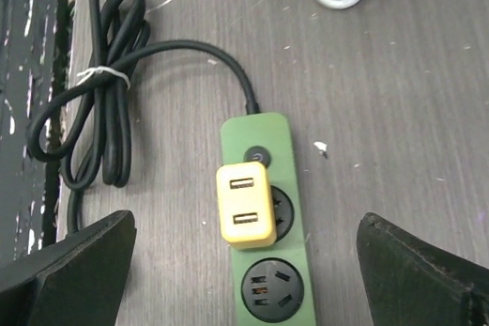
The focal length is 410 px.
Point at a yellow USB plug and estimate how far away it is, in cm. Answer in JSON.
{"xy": [242, 180], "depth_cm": 20.6}
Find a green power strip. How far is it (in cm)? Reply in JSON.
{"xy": [259, 130], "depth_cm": 26.2}
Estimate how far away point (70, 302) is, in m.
0.100
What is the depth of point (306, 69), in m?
0.301
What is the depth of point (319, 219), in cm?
27.2
